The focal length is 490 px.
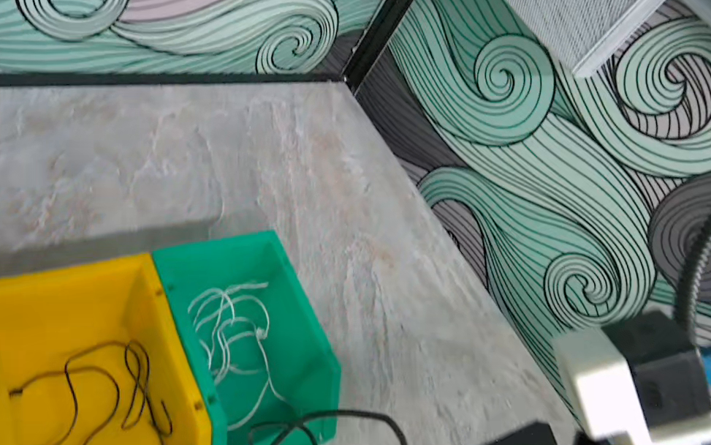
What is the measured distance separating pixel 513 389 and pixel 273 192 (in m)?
0.384

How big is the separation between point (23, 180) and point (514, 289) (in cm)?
66.2

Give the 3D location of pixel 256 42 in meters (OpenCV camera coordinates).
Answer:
(-0.152, -0.256, 0.729)

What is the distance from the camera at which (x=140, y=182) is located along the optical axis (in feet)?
1.733

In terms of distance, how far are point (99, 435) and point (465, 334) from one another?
43.8 centimetres

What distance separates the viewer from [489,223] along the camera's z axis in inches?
31.02

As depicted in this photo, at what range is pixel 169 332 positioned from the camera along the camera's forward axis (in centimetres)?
37.5

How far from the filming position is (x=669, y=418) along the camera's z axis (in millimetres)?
191

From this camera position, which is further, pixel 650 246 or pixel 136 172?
pixel 650 246

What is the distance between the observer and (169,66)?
0.671 meters

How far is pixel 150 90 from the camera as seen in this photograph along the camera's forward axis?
0.610 meters

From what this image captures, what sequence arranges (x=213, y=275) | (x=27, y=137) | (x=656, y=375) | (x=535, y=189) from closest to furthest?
1. (x=656, y=375)
2. (x=213, y=275)
3. (x=27, y=137)
4. (x=535, y=189)

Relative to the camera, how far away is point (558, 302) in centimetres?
73.9

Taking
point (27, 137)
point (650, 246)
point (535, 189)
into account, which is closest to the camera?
point (27, 137)

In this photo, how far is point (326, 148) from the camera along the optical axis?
726mm

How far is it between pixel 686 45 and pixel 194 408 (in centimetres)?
62.3

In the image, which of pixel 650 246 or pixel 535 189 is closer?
pixel 650 246

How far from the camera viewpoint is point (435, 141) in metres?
0.827

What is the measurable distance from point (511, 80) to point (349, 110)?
0.841 ft

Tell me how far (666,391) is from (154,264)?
0.349 m

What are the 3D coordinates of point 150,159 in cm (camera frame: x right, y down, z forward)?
(-23.4, -6.8, 55.2)

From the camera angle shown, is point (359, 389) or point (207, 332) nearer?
point (207, 332)

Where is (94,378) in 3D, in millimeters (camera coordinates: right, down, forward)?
(-212, 116, 400)
